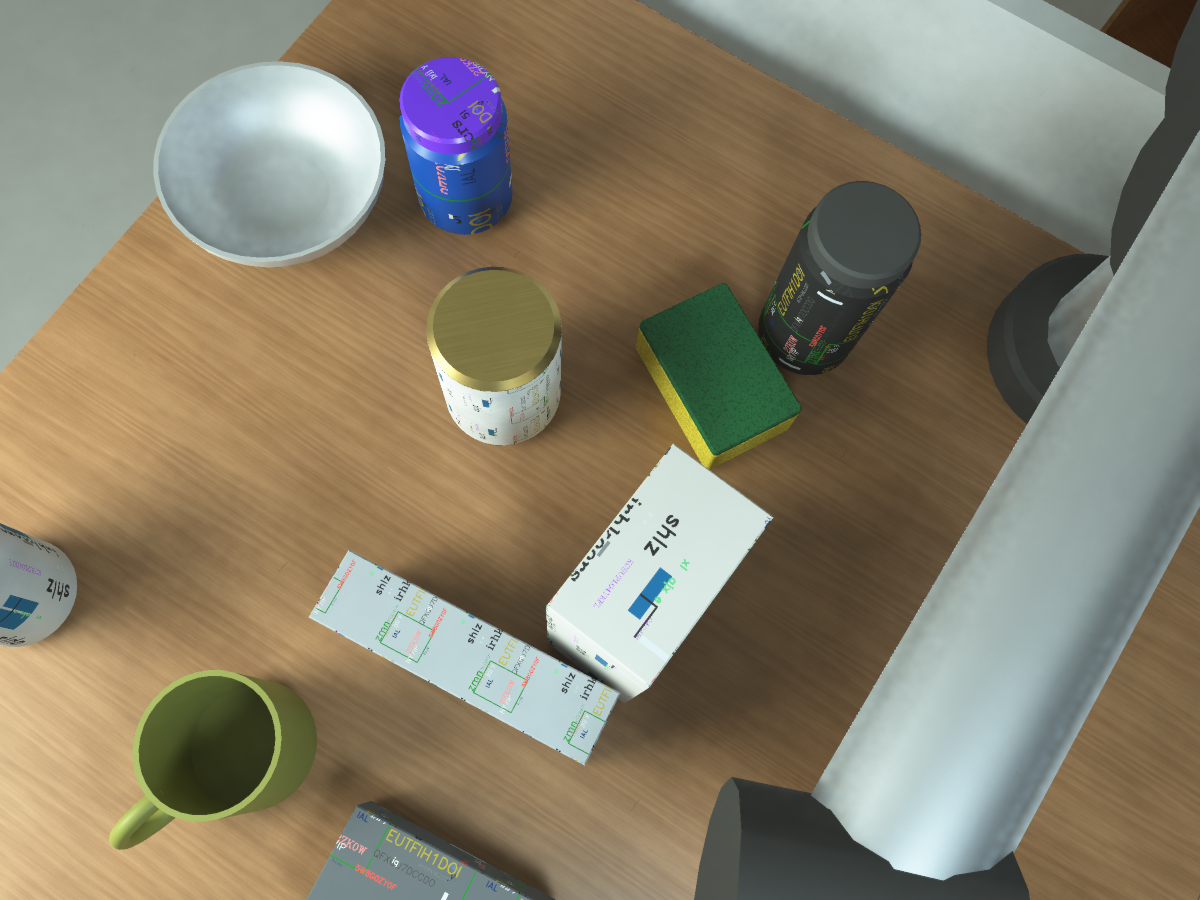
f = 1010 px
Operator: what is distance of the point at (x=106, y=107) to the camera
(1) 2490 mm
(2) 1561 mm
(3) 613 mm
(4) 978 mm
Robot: 2
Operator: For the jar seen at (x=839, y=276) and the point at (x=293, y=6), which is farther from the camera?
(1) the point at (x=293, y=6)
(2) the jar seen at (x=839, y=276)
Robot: 1
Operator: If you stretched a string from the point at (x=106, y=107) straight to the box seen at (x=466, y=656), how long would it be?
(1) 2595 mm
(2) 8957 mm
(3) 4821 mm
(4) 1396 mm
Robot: 4
